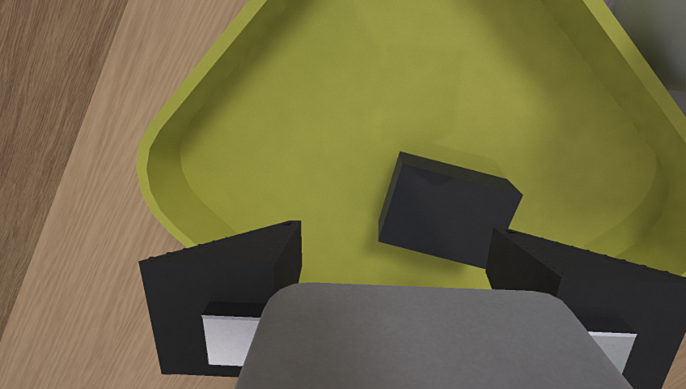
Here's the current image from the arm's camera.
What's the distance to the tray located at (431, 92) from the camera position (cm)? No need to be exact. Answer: About 17 centimetres
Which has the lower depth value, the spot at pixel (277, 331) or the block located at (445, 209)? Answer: The spot at pixel (277, 331)
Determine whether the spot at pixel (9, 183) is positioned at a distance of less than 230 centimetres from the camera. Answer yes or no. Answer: Yes
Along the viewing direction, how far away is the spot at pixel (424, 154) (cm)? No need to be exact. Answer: About 18 centimetres
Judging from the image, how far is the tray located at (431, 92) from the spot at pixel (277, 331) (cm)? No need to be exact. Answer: About 14 centimetres
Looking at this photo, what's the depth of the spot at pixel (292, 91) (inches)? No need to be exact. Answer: About 7 inches
